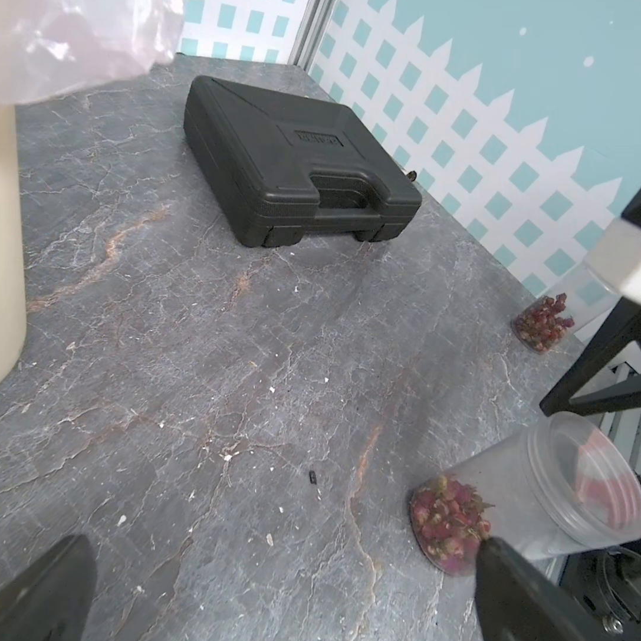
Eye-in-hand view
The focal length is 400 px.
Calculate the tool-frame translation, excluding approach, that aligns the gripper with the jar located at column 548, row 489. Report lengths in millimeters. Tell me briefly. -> You'd move 140 millimeters to the right and 73 millimeters down.
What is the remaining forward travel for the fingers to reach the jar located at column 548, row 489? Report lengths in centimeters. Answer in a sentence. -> The jar located at column 548, row 489 lies ahead of the gripper tips, along the gripper axis, by 9 centimeters.
